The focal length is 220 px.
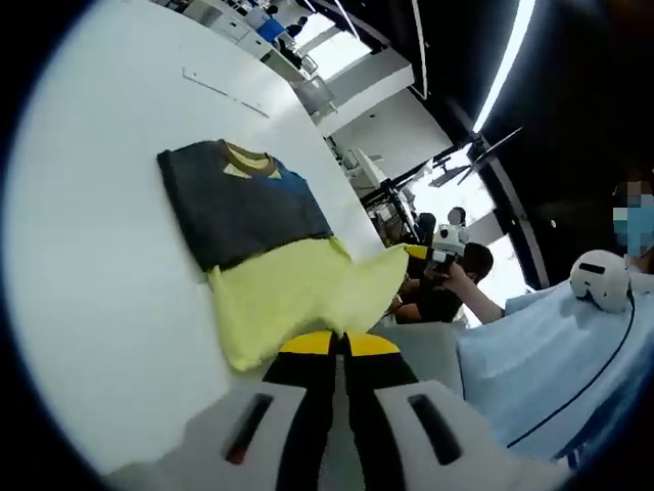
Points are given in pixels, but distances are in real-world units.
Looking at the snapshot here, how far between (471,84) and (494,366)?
370.8cm

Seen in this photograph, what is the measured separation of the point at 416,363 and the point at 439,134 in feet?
17.307

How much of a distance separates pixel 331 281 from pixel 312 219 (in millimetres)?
125

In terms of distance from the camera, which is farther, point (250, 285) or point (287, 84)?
point (287, 84)

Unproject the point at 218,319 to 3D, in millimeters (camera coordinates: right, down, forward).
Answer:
(-112, 75, 170)

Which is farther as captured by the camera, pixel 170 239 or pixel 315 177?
pixel 315 177

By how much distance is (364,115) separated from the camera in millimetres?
4652

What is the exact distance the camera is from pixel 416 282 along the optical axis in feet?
3.735

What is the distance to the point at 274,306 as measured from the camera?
0.240 m

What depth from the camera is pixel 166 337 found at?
117mm

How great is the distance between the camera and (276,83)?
2.550ft

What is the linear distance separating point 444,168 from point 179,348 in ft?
6.999

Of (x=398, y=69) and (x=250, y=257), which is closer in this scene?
(x=250, y=257)

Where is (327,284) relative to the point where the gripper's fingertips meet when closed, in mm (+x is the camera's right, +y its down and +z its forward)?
(-14, 27, 239)

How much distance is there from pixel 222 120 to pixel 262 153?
0.110 meters

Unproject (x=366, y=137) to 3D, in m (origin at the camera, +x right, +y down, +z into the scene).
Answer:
(0.693, -2.439, 4.735)

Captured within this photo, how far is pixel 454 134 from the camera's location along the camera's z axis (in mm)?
4047

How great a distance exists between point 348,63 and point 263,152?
559.3 cm

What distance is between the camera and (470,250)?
905 mm

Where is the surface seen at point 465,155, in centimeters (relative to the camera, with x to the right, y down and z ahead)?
(291.3, -189.6, 400.8)

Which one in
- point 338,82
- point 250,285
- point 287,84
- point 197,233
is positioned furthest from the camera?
point 338,82

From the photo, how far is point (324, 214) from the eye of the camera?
507 millimetres

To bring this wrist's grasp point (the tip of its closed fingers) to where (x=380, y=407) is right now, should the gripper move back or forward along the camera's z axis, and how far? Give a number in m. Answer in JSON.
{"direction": "back", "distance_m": 0.075}

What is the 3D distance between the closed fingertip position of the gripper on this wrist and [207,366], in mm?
123

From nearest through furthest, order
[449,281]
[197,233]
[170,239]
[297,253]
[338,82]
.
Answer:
[170,239] < [197,233] < [297,253] < [449,281] < [338,82]

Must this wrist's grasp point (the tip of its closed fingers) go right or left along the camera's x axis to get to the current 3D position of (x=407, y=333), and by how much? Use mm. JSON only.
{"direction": "right", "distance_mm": 127}

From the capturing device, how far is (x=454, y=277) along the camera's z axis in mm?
498
